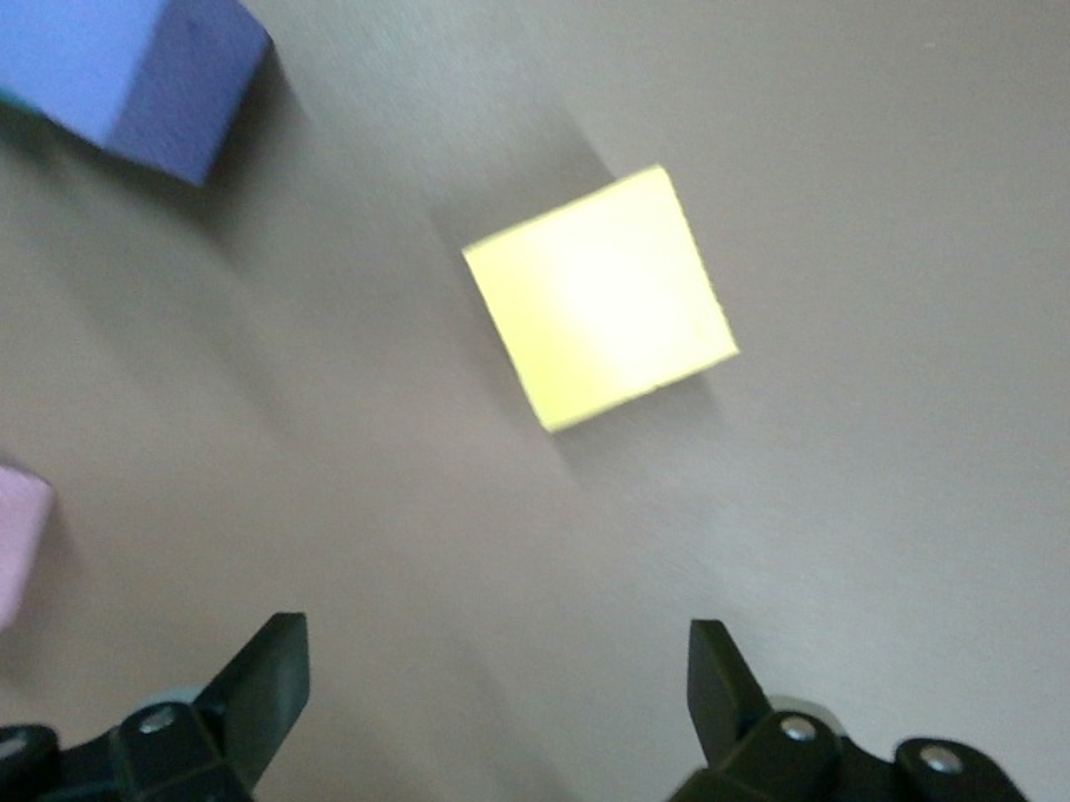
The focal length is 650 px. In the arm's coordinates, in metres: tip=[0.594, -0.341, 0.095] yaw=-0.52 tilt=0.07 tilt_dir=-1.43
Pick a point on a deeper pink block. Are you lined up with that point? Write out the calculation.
Deeper pink block: at (27, 493)
Where the gripper would land: (505, 527)
Gap right in the picture ≈ -0.183 m
Gap up in the picture ≈ 0.021 m
Picture right, in the arm's axes = (cos(yaw), sin(yaw)) = (cos(-0.52), sin(-0.52)) = (0.868, -0.497)
Picture up, in the arm's axes = (-sin(yaw), cos(yaw)) = (0.497, 0.868)
Move = gap right · picture right + gap up · picture up = -0.183 · (0.868, -0.497) + 0.021 · (0.497, 0.868) = (-0.148, 0.109) m
Goal = tip + move = (0.594, -0.341) + (-0.148, 0.109) = (0.446, -0.232) m
Distance to move = √((-0.148)² + 0.109²) = 0.184 m
Lined up (within 0.02 m)? 0.184 ≥ 0.02, so no
